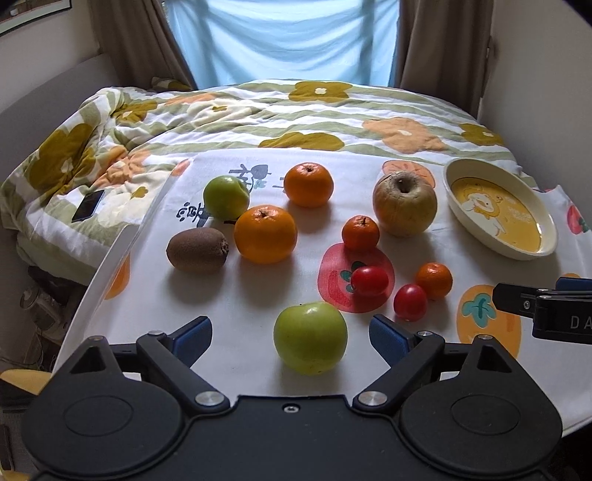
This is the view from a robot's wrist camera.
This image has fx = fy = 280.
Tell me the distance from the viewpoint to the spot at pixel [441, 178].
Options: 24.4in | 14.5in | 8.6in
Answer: 14.5in
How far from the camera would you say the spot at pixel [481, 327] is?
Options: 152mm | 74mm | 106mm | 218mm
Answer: 218mm
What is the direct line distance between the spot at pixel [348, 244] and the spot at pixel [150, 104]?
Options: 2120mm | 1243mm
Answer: 1243mm
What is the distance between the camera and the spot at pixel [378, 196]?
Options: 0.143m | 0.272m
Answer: 0.272m
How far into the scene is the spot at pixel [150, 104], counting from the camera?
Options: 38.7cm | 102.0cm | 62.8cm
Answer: 102.0cm
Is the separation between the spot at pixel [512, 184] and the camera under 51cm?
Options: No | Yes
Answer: Yes
